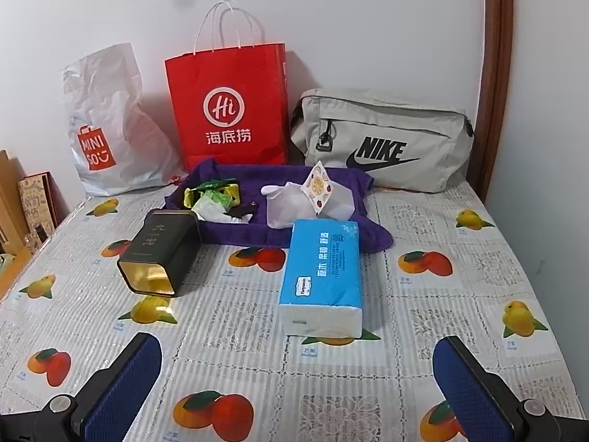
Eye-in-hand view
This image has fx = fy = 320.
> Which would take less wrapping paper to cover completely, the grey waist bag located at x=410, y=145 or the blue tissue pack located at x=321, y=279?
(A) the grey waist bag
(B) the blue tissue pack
B
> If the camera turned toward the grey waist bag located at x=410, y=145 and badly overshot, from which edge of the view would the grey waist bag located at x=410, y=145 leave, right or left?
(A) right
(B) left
B
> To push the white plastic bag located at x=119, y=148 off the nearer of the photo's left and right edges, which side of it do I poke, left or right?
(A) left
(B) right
B
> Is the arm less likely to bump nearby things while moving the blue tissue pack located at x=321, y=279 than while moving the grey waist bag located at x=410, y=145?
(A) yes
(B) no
A
